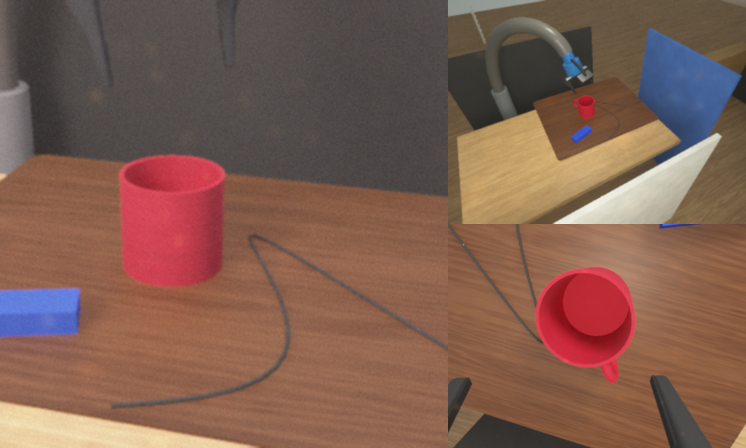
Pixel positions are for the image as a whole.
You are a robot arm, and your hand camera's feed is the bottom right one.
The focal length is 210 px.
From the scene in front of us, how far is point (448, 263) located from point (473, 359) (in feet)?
0.446

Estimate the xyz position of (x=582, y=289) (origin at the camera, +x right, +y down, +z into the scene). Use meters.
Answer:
(-0.017, -0.055, 0.249)

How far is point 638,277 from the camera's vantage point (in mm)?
241

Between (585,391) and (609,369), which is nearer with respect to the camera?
(609,369)

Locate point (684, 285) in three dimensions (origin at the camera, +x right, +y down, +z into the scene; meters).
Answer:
(0.099, -0.058, 0.238)

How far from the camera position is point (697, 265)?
0.755ft

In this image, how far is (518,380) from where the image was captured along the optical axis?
30.9 cm

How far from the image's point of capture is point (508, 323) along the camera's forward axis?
280mm

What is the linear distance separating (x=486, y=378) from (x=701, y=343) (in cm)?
30.5

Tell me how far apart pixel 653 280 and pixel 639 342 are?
77 mm

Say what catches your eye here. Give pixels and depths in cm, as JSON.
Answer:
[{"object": "mug", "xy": [587, 318], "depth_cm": 26.0}]

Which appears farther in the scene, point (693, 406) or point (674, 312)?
point (693, 406)

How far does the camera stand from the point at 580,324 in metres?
0.264

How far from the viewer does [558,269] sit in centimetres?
24.8

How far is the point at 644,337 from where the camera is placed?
26.4 centimetres

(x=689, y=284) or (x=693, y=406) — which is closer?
(x=689, y=284)

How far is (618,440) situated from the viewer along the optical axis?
322mm

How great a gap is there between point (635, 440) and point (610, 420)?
0.051 m
